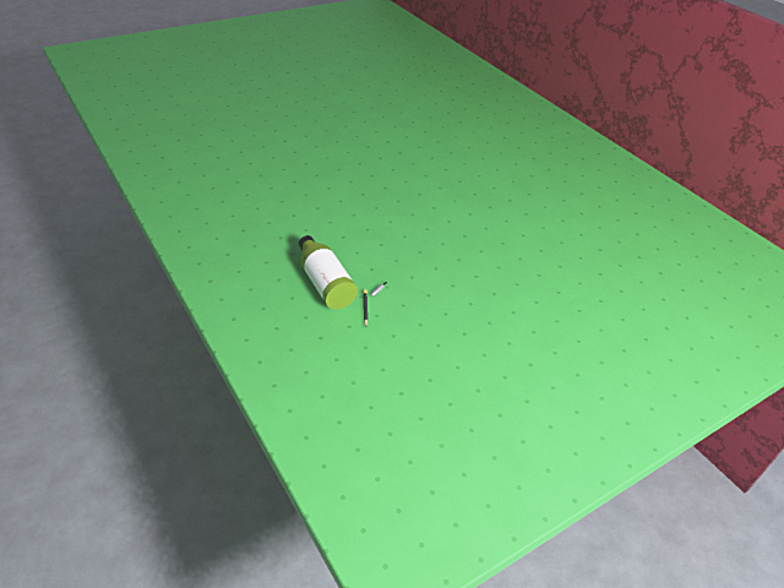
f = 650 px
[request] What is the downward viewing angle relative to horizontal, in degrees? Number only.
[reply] 43
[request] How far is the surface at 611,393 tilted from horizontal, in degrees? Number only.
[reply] 0
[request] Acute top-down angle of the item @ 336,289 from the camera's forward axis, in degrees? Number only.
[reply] 31
